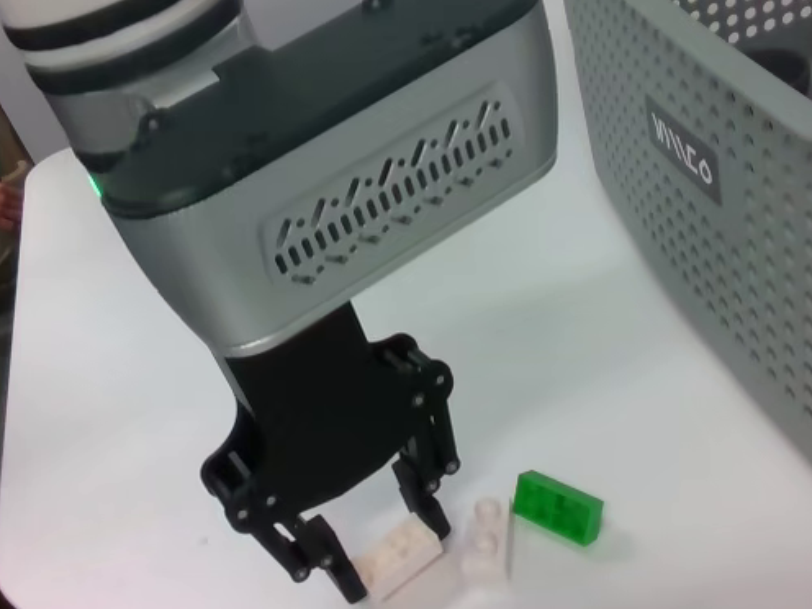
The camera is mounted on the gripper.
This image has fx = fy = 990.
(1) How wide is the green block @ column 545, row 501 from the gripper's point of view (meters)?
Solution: 0.017 meters
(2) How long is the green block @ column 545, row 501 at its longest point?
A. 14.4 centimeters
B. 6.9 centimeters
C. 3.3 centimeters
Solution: C
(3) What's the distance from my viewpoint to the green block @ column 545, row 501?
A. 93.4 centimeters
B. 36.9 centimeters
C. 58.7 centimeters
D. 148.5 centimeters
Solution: B
